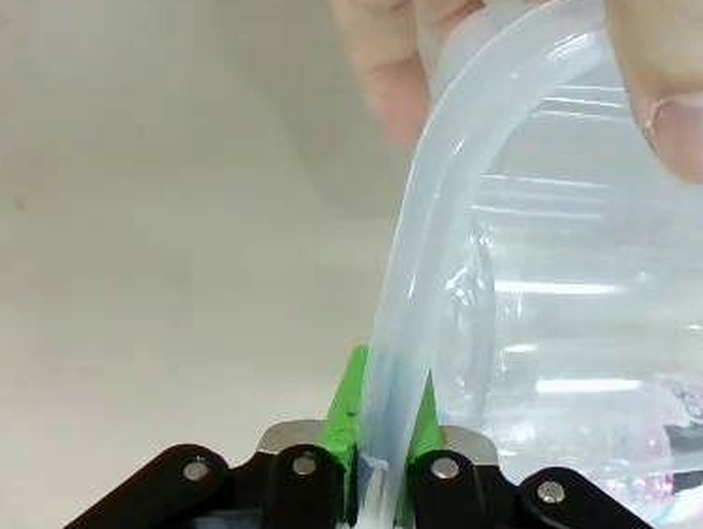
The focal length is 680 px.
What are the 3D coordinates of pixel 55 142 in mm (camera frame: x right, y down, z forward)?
(-120, -48, 255)

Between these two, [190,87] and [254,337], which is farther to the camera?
[254,337]

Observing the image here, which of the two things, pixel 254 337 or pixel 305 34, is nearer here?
pixel 305 34

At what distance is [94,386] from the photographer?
0.32 metres

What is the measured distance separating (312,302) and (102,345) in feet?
0.33

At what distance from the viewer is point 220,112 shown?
260mm

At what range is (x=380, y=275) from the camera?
12.02 inches

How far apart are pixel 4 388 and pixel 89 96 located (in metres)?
0.16

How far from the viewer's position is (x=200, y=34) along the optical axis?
24.4 centimetres

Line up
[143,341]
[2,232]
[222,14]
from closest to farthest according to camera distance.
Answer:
[222,14] < [2,232] < [143,341]

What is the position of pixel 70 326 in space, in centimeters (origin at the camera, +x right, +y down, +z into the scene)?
(-13.0, 3.0, 29.8)

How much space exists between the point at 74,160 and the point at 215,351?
11.0 centimetres

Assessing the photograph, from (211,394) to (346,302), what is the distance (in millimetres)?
83

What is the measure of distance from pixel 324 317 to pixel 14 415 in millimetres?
171

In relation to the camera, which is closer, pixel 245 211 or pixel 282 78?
pixel 282 78

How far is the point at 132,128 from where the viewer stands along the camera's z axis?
10.15 inches

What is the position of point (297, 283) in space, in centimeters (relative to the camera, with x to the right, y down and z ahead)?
(-2.4, 0.8, 30.2)

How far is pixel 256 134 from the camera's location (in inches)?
10.49

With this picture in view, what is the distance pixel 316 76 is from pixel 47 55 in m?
0.11

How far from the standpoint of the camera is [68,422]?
32.5 centimetres

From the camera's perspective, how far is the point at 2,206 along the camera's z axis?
0.27 m

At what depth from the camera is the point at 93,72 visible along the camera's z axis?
24.5 centimetres

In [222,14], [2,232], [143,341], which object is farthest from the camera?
[143,341]
